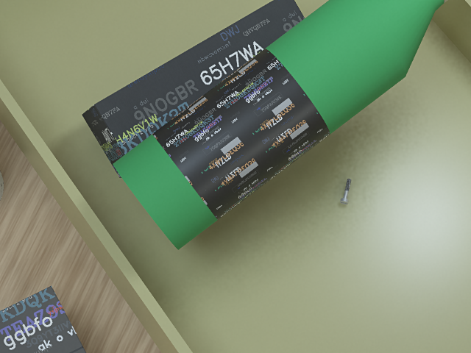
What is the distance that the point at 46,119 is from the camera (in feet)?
4.008

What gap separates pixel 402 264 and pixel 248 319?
0.143m

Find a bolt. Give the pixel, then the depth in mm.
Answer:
[346, 193], 1186 mm

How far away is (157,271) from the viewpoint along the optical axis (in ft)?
3.800

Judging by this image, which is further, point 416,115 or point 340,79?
point 416,115

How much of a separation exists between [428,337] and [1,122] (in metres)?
0.429

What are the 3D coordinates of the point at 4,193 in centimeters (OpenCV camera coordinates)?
(-20.5, 1.5, 119.3)

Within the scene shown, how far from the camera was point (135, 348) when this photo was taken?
3.710 ft

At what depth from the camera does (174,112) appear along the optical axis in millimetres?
1138

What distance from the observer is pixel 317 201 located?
46.78 inches

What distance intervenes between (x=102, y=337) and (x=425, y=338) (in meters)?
0.272

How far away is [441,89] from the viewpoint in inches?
48.77

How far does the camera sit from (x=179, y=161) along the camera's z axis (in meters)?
1.052

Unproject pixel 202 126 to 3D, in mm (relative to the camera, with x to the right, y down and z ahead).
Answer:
(-26, -39, 1057)

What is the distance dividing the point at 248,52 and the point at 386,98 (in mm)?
153

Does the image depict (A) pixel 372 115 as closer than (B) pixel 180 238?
No

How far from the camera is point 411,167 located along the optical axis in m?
1.204

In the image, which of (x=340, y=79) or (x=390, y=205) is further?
(x=390, y=205)
